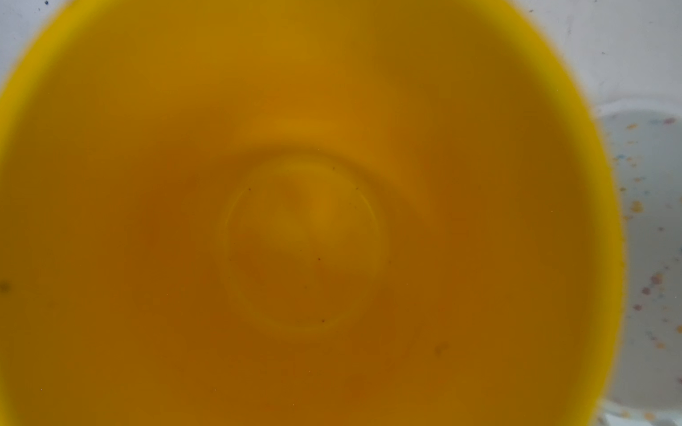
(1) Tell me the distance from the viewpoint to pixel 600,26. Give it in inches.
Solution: 9.5 in
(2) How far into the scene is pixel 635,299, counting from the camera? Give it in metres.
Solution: 0.137 m
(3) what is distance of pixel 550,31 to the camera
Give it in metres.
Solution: 0.233 m
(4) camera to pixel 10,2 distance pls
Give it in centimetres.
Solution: 16.6 cm
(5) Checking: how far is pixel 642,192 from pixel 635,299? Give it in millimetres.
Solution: 41 mm
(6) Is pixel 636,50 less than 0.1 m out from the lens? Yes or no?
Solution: No
